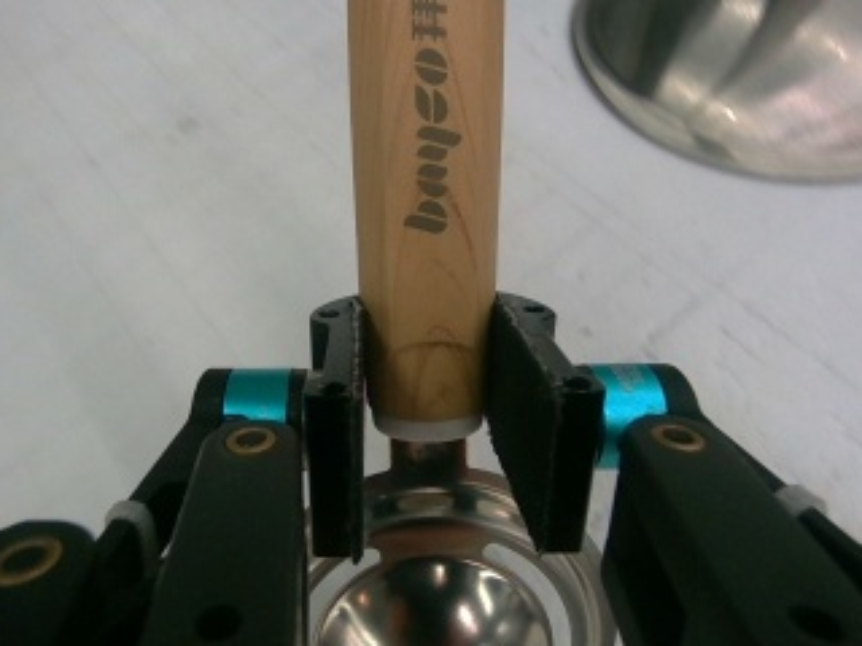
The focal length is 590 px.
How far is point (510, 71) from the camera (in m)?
0.22
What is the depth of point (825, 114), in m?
0.18
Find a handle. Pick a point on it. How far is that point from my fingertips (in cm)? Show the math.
Where the fingertips would meet: pixel (411, 366), depth: about 11.2 cm
Handle: pixel (426, 44), depth: about 8.7 cm
Forward = object depth - fingertip depth = 8.7 - 11.2 = -2.5 cm
Right of the fingertips: about 0.0 cm
Down from the fingertips: about -5.0 cm
Distance = sqrt(forward^2 + right^2 + down^2) = sqrt((-2.5)^2 + 0.0^2 + (-5.0)^2) = 5.6 cm
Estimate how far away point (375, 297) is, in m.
0.10
